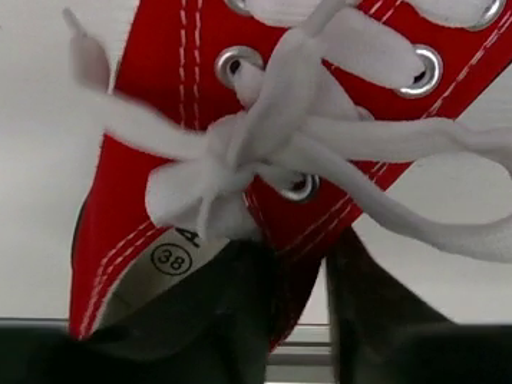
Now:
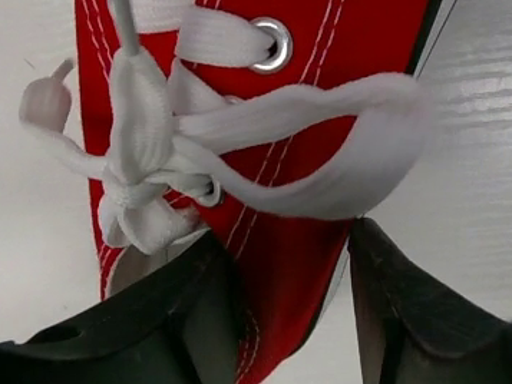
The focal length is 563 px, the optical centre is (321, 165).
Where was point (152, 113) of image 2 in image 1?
moved
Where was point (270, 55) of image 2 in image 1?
moved
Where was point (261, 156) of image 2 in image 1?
moved
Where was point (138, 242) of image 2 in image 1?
moved
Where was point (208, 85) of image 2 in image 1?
moved
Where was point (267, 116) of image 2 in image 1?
moved
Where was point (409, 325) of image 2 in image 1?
on the gripper
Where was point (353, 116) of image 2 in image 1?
moved
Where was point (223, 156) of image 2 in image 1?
moved
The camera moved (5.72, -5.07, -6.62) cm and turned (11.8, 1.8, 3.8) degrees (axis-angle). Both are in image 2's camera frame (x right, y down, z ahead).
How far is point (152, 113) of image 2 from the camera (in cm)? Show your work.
Same point in image 1: it moved, so can't triangulate
Depth ≈ 10.9 cm
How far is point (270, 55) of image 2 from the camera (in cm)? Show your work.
Same point in image 1: it moved, so can't triangulate
Depth ≈ 11.0 cm
